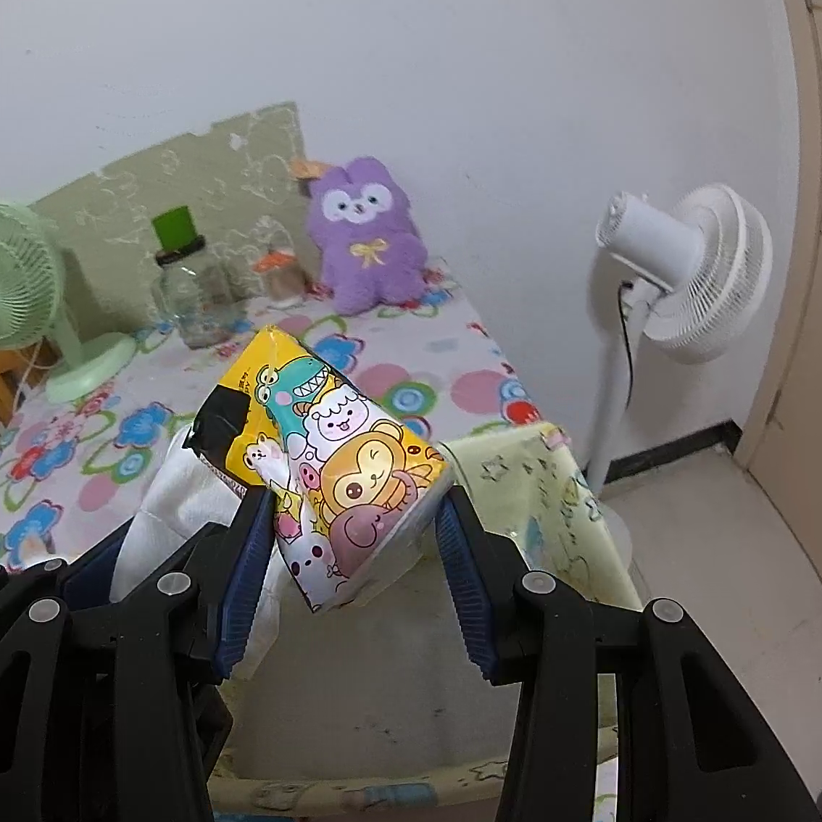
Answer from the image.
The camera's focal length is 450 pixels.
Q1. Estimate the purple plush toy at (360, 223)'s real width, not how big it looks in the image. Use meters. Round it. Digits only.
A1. 0.13

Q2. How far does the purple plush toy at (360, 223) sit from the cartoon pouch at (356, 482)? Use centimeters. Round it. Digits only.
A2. 48

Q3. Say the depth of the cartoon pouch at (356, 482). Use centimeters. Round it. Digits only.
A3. 10

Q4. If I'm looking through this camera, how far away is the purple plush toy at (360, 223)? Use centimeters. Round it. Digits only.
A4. 53

